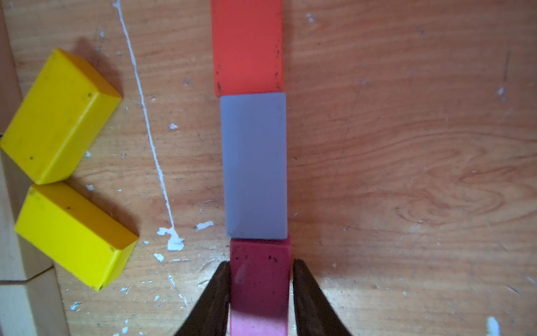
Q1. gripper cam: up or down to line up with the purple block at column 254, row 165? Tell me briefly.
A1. Up, toward the purple block at column 254, row 165.

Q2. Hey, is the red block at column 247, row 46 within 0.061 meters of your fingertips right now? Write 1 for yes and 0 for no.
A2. 0

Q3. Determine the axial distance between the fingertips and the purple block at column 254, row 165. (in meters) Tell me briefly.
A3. Approximately 0.012 meters.

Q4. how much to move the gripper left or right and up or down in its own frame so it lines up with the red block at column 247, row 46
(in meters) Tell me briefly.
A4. Move 0.007 meters to the left and 0.094 meters up.

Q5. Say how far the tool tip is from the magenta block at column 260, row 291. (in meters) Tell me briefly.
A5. 0.011 meters, roughly.

